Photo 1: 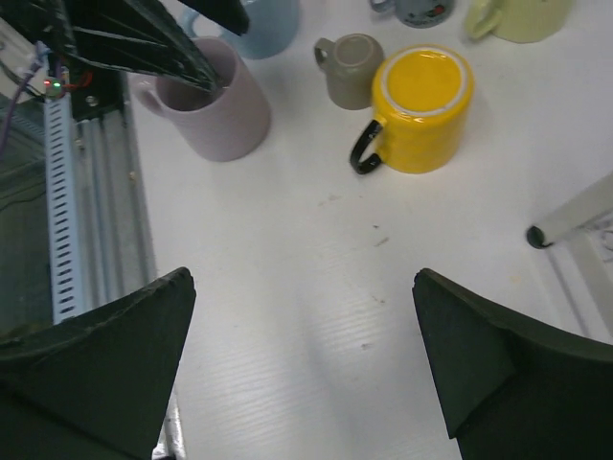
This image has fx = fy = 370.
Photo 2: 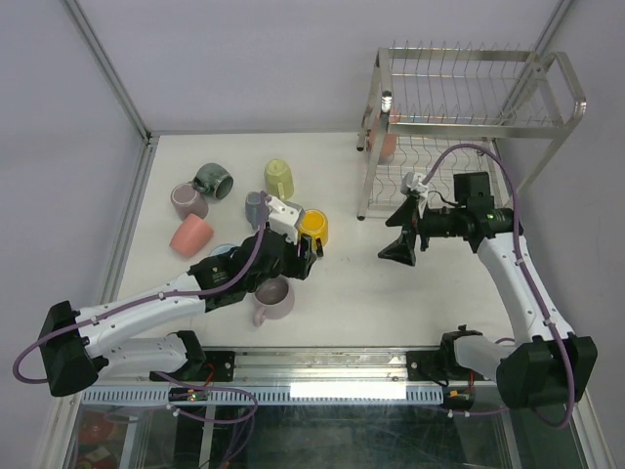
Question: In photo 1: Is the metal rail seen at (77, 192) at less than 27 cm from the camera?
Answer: no

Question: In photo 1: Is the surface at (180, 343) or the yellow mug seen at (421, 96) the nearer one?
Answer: surface at (180, 343)

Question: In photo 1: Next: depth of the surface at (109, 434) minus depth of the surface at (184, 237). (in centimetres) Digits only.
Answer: -31.5

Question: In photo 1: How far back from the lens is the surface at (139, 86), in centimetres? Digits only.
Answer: 39.2

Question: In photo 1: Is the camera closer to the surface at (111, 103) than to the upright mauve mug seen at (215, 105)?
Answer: no

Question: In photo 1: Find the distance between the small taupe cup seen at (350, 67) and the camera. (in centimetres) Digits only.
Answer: 36.4

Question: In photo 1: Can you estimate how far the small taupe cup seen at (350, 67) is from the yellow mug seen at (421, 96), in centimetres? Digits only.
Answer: 9.3

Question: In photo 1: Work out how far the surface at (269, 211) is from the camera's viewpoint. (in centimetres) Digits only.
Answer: 39.1

